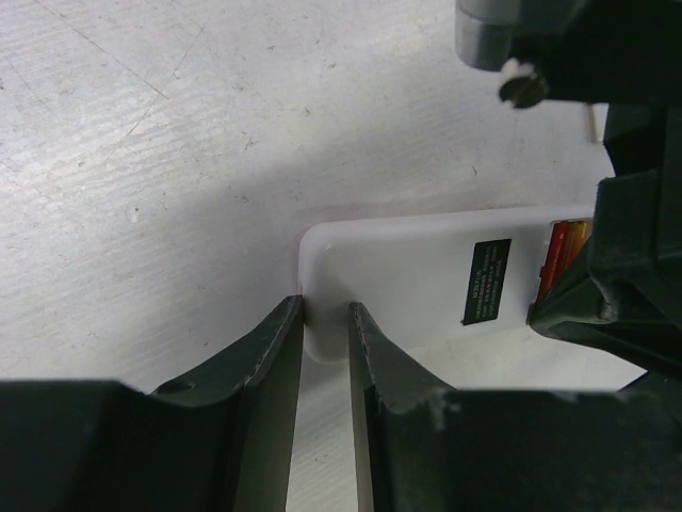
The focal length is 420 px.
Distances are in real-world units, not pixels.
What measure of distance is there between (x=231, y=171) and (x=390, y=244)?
6.3 centimetres

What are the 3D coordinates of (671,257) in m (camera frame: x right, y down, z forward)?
(0.058, -0.001, 0.072)

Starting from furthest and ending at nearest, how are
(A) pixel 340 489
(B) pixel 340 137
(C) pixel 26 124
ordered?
(A) pixel 340 489 > (B) pixel 340 137 > (C) pixel 26 124

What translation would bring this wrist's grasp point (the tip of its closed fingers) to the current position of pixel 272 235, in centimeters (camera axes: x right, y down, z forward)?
(-2.0, -2.7, 0.9)

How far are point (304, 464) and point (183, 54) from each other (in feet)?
0.542

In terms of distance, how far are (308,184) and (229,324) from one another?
61mm

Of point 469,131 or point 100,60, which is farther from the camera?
point 469,131

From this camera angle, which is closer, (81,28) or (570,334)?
(81,28)

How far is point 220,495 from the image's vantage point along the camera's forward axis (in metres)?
0.061

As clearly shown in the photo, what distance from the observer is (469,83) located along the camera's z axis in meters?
0.175

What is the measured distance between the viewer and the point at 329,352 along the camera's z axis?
15.2 cm

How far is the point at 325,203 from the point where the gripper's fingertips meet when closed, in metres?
0.042

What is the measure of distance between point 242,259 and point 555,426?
0.136 metres

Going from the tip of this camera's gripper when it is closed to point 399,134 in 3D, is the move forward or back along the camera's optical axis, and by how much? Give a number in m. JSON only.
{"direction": "forward", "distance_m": 0.019}

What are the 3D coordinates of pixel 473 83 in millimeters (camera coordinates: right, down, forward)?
(57, -75, 176)

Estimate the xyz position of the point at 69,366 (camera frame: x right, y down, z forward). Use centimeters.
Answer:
(-9.3, 3.7, 14.3)

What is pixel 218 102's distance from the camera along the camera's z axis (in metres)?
0.146

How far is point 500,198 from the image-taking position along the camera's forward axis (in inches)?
7.42

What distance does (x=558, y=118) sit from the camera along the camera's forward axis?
7.55 inches

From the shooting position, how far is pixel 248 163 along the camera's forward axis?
0.152 metres

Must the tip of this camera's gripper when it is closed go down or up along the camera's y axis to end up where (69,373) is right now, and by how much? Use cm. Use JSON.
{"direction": "down", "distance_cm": 2.2}

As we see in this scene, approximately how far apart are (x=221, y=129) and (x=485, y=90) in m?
0.112

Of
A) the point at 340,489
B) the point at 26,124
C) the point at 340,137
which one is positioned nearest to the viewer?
the point at 26,124

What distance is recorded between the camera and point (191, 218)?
0.488 feet

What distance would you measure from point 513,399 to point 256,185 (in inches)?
5.29

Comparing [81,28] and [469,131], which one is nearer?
[81,28]

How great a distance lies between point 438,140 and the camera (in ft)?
0.572
